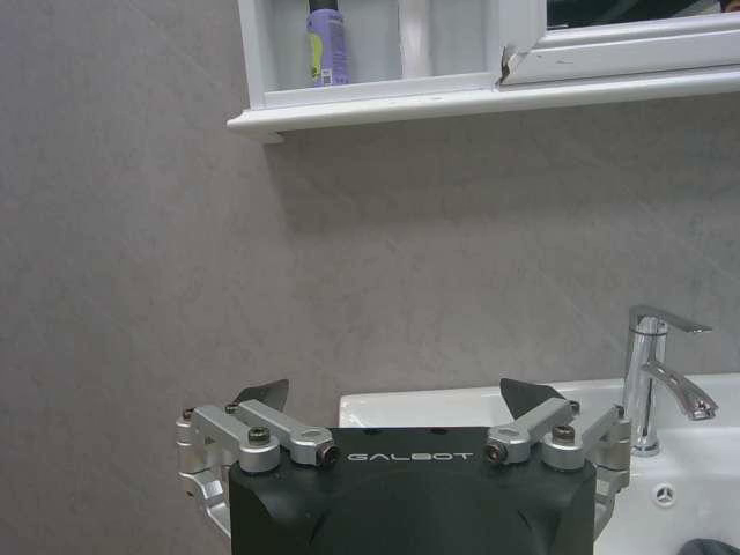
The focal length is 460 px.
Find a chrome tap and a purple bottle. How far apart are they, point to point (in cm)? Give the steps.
Chrome tap: pixel (649, 323), depth ~ 54.3 cm
Purple bottle: pixel (330, 72), depth ~ 53.8 cm
Offset across the image ~ 48.3 cm
Depth offset = 54.3 - 53.8 = 0.5 cm
Straight-line distance = sqrt(offset across the image**2 + depth offset**2) = sqrt(48.3**2 + 0.5**2) = 48.3 cm
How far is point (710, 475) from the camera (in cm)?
55.2
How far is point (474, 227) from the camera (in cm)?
62.4
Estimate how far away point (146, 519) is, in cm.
75.6
